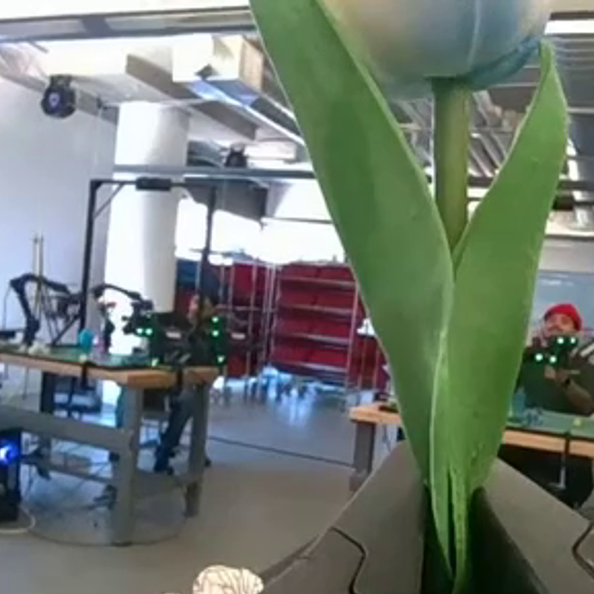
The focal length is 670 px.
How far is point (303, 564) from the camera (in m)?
0.067
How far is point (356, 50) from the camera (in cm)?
9.0
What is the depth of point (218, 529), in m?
3.416
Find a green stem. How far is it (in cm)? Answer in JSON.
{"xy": [453, 142], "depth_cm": 8.9}
